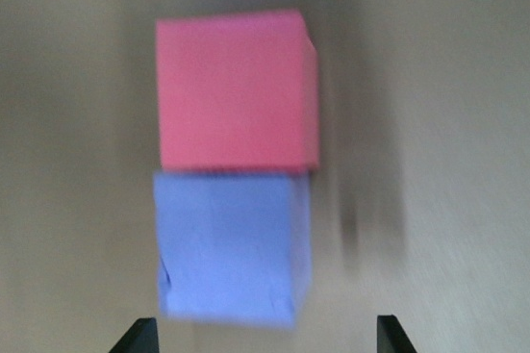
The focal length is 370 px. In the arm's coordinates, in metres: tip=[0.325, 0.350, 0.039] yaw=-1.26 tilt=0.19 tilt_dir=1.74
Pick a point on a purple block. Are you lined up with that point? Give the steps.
Purple block: at (234, 246)
Spot straight below the gripper: (288, 283)
Error right in the image ≈ -0.009 m
Error up in the image ≈ 0.037 m
Image right, in the arm's axes = (cos(yaw), sin(yaw)) = (cos(-1.26), sin(-1.26)) = (0.306, -0.952)
Image up, in the arm's axes = (-sin(yaw), cos(yaw)) = (0.952, 0.306)
Move = error right × image right + error up × image up = -0.009 × (0.306, -0.952) + 0.037 × (0.952, 0.306) = (0.032, 0.020) m
Goal = tip + move = (0.325, 0.350) + (0.032, 0.020) = (0.357, 0.370) m
Length of the move = √(0.032² + 0.020²) = 0.038 m
Lined up (within 0.02 m)? 0.038 ≥ 0.02, so no
